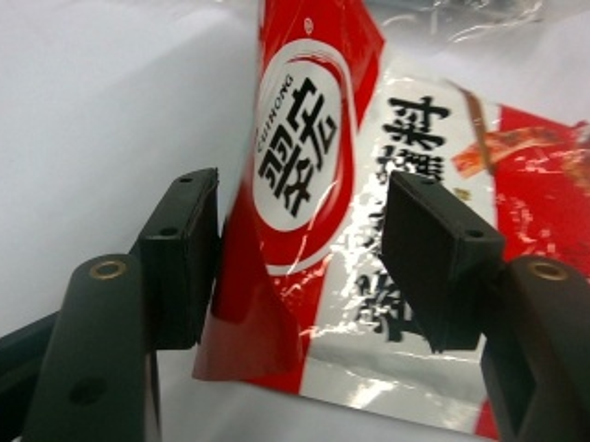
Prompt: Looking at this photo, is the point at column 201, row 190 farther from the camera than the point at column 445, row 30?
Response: No

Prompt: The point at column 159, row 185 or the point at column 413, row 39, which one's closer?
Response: The point at column 159, row 185

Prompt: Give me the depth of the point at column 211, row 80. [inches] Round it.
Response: Approximately 7 inches

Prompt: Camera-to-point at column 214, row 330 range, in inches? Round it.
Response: Approximately 4 inches

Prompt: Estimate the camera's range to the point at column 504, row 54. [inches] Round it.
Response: Approximately 9 inches

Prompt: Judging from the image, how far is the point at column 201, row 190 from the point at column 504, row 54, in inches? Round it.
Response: Approximately 8 inches

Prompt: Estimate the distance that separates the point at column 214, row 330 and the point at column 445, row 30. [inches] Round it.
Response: Approximately 8 inches

